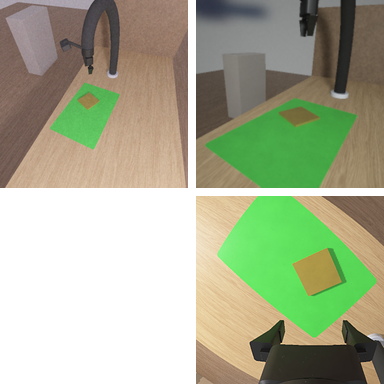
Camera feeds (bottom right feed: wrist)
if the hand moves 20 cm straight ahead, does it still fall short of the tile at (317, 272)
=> yep
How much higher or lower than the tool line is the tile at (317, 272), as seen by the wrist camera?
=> 0.6 cm up
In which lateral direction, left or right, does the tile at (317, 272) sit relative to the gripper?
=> right
